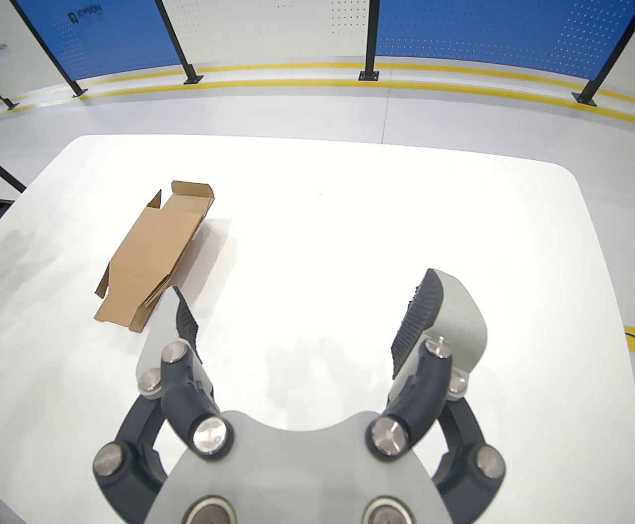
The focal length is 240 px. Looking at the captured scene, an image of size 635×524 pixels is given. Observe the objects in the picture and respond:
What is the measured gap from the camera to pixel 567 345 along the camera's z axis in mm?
221

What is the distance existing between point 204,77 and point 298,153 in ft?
7.200

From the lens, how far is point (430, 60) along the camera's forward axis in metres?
1.614

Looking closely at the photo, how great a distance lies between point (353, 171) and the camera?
376mm

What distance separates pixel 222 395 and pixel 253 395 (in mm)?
31

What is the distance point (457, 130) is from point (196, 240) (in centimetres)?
161.8

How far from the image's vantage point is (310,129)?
146.1 cm

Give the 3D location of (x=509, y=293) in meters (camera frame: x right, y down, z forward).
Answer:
(0.223, 0.042, 0.256)

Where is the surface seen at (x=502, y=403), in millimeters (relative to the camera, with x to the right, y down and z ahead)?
(177, 136, 206)

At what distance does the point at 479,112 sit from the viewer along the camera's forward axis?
142.5 cm

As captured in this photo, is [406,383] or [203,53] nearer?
[406,383]

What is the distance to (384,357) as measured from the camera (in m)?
0.239

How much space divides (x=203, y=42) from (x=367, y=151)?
217.1 cm

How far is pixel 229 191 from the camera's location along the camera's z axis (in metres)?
0.383

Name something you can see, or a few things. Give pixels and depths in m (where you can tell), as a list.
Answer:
- adjoining white panel (7,27)
- blue perforated panel (120,44): 1.603 m

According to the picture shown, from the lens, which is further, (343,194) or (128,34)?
(128,34)

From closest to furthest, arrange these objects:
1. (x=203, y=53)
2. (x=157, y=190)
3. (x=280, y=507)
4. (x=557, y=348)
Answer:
1. (x=280, y=507)
2. (x=557, y=348)
3. (x=157, y=190)
4. (x=203, y=53)

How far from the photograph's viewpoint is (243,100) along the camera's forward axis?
168.4 centimetres
